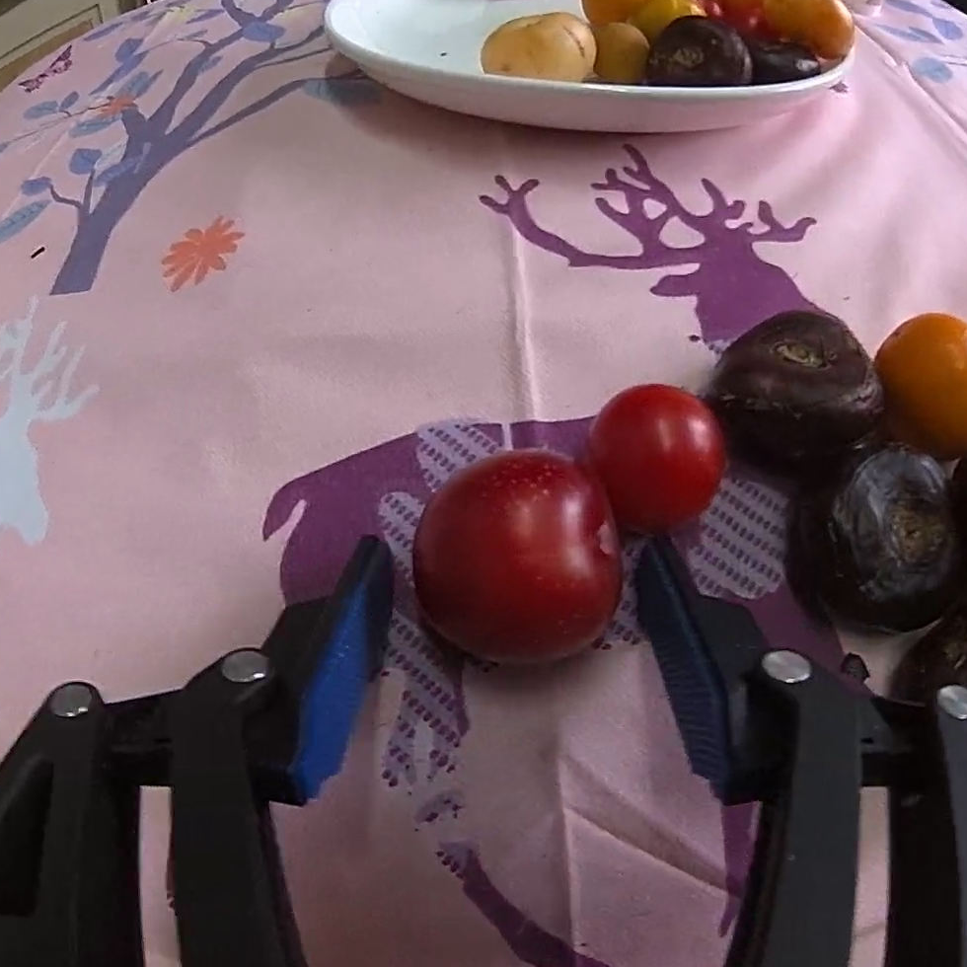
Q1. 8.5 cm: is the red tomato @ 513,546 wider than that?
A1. no

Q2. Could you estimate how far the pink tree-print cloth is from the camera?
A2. 17.0 cm

